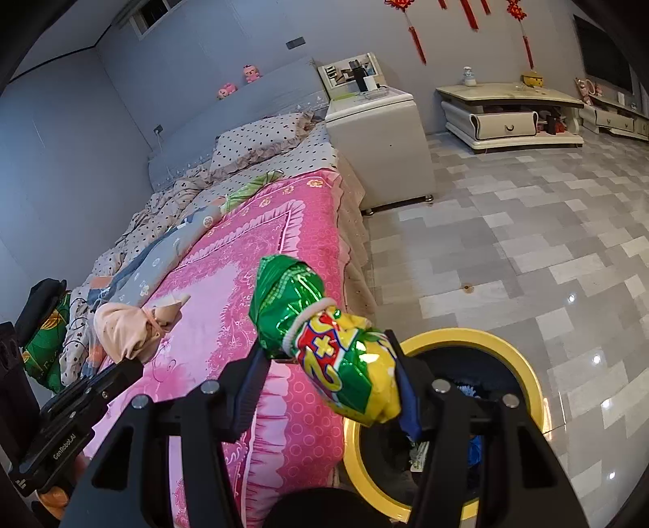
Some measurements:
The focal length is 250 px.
Estimate the distance from the camera to the grey tiled floor at (527, 252).
A: 24.2 centimeters
B: 80.4 centimeters
C: 13.3 centimeters
D: 44.2 centimeters

B

What's the depth to point (423, 354)?
A: 18.3 centimeters
B: 9.9 centimeters
C: 5.4 centimeters
D: 33.6 centimeters

D

How far from the camera would you say point (454, 210) is?
A: 169.9 centimeters
B: 114.8 centimeters

B

how far away is point (251, 374) from the camera in this shot
A: 8.7 centimeters
B: 4.2 centimeters
C: 18.1 centimeters

A

Work out how far point (356, 360) is from the camera's viewpoint.
A: 12.6 centimeters
B: 19.8 centimeters
C: 8.1 centimeters
D: 5.1 centimeters

C

I need the actual distance from the grey tiled floor at (527, 252) to point (251, 374), not the on-screen one.
A: 195.3 centimeters
B: 116.2 centimeters

B

